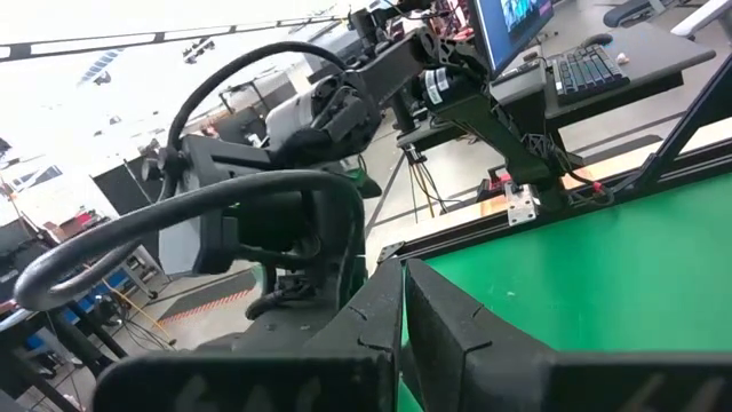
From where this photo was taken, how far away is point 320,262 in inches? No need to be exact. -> 9
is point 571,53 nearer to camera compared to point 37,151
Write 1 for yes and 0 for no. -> 1
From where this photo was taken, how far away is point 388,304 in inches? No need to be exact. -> 3
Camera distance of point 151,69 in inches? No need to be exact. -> 193
